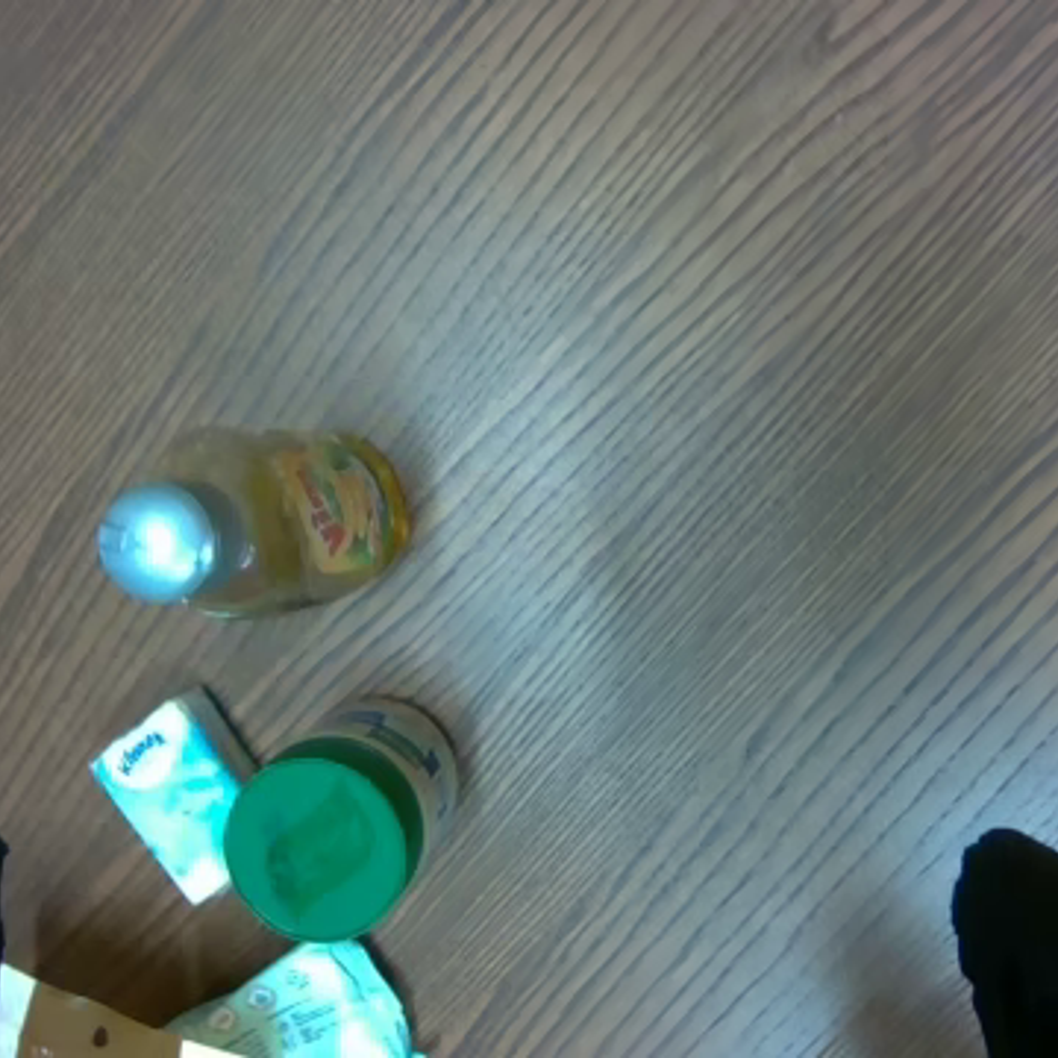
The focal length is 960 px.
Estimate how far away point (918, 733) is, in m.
0.369
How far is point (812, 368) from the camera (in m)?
0.366
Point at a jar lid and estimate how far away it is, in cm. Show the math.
Pixel: (318, 865)
Endpoints: (249, 782), (382, 915)
Apparent span = √((382 - 249)² + (915 - 782)²) = 188 px
Real span ≈ 6.4 cm
Depth = focal length × real span / apparent span = 960 × 6.4 / 188 = 32.7 cm
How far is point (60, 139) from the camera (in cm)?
41.0
